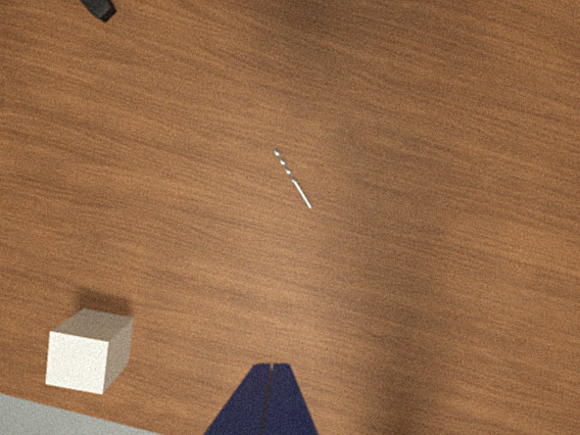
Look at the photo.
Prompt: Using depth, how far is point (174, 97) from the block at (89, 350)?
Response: about 0.22 m

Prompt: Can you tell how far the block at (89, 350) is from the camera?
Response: about 0.32 m

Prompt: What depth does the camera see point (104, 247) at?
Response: about 0.35 m

